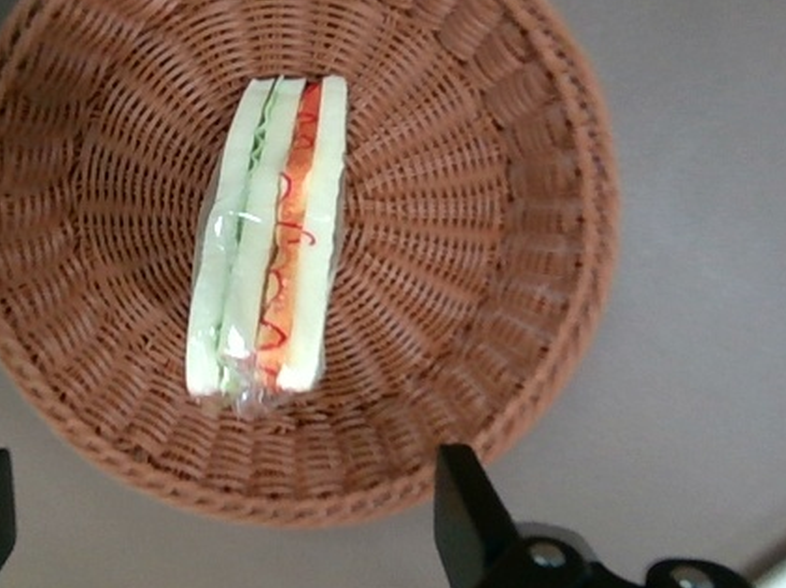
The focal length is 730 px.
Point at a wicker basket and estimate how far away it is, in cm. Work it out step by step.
Location: (501, 98)
Opposite edges: (6, 365), (565, 30)
Size in pixels = √((565 − 6)² + (365 − 30)²) = 652 px
Real size ≈ 29.1 cm
Distance = focal length × real size ÷ size in pixels = 730 × 29.1 ÷ 652 = 32.6 cm
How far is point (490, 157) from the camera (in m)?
0.354
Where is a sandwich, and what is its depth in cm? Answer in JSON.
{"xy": [266, 245], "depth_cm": 28.0}
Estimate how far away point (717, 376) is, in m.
0.384
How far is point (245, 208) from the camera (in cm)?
29.0
